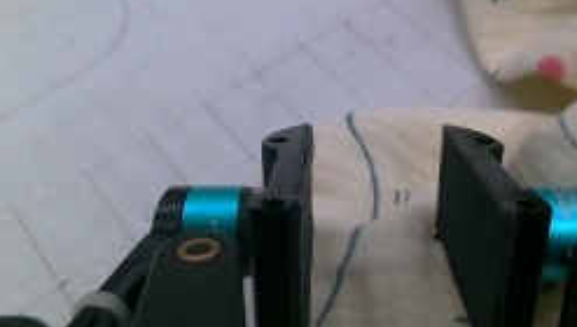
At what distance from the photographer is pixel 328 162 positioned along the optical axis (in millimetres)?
130

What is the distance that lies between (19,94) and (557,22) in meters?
0.178

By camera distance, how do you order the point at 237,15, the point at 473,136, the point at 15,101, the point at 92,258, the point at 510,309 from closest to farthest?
the point at 510,309 < the point at 473,136 < the point at 92,258 < the point at 15,101 < the point at 237,15

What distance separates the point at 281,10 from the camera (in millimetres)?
180

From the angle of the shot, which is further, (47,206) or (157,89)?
(157,89)

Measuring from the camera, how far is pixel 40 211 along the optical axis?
0.459 ft

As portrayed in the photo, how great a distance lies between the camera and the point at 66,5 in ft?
0.583

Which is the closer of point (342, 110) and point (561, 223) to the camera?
point (561, 223)

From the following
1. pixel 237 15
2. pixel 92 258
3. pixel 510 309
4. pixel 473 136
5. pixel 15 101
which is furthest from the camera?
pixel 237 15

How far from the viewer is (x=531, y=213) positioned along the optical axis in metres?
0.069

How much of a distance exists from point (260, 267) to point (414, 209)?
0.145ft

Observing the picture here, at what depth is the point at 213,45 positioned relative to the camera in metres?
0.171

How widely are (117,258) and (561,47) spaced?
13.6cm

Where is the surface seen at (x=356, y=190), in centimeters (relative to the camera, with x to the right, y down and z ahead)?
(1.6, 0.6, 12.0)

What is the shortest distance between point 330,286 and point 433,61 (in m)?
0.101

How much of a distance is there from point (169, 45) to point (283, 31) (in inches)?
1.52

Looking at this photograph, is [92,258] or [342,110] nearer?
[92,258]

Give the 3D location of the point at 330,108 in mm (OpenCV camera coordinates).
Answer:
(14, -17, 159)

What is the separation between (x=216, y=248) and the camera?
2.80 inches

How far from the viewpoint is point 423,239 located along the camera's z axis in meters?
0.099

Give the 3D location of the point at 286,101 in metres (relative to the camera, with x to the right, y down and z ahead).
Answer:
(0.000, -0.020, 0.160)

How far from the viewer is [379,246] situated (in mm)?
100

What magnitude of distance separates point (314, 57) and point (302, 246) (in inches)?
4.07
